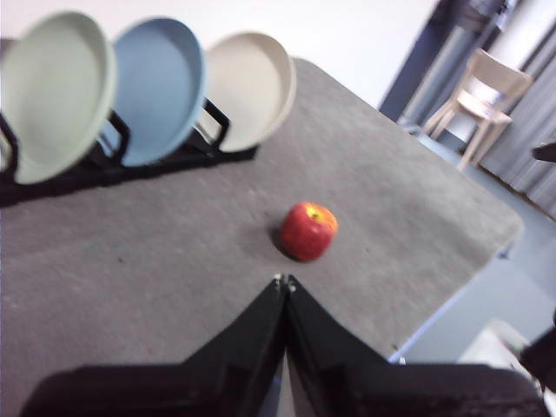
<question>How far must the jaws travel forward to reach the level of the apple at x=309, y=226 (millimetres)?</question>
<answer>338 millimetres forward.</answer>
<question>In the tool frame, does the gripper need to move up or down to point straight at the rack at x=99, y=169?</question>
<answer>To aim directly at the rack at x=99, y=169, the end effector must shift, in its own frame, down.</answer>
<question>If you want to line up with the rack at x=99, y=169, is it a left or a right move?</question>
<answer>Confirmed: left.</answer>
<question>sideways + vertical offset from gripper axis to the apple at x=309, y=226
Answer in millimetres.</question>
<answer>You'd move 31 millimetres to the right and 120 millimetres down.</answer>
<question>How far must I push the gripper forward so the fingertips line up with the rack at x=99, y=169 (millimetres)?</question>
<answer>354 millimetres forward.</answer>
